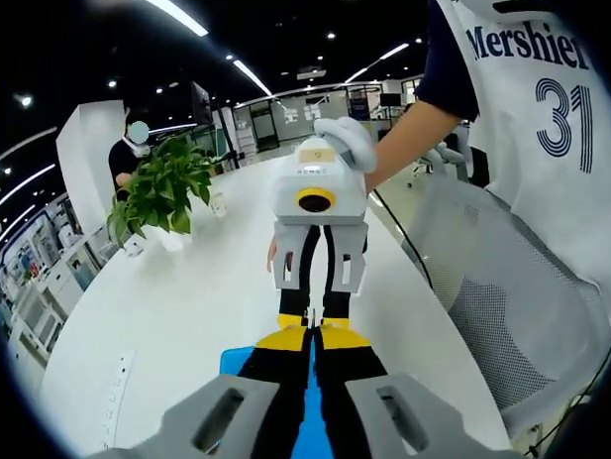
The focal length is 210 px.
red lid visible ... no
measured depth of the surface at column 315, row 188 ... 0.138 metres
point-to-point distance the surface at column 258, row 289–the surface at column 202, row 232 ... 0.419 metres
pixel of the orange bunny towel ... not in this picture
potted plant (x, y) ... column 159, row 191
